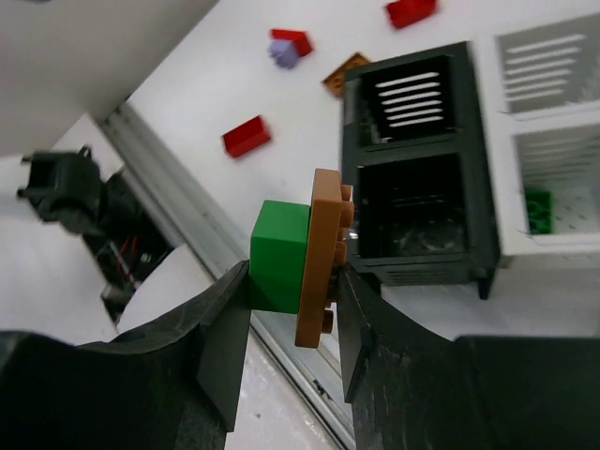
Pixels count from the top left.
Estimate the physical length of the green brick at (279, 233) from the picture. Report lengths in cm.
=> 4.2 centimetres
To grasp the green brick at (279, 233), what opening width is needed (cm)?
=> 1.8 centimetres
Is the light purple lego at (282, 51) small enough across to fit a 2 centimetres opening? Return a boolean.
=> False
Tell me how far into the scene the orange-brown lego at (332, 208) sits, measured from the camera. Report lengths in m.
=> 0.118 metres
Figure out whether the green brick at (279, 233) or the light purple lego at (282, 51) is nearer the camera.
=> The green brick
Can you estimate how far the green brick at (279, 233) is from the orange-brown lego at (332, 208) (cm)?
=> 2.1 centimetres
